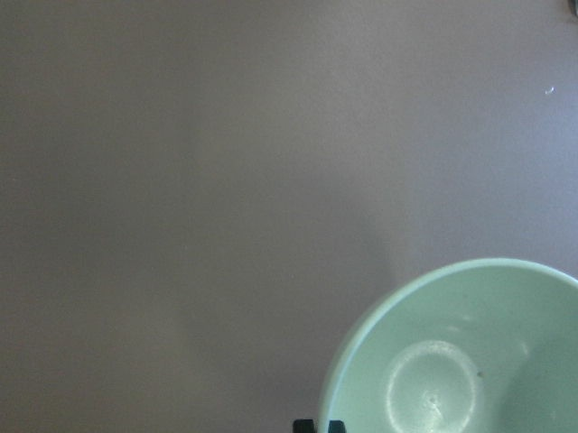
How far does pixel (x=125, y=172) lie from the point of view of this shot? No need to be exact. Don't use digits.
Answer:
twenty-five centimetres
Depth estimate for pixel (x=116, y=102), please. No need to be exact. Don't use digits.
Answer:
twenty-five centimetres
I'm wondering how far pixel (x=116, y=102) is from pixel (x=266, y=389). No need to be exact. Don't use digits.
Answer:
twenty centimetres
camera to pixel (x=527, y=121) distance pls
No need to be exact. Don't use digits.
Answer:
thirty-two centimetres
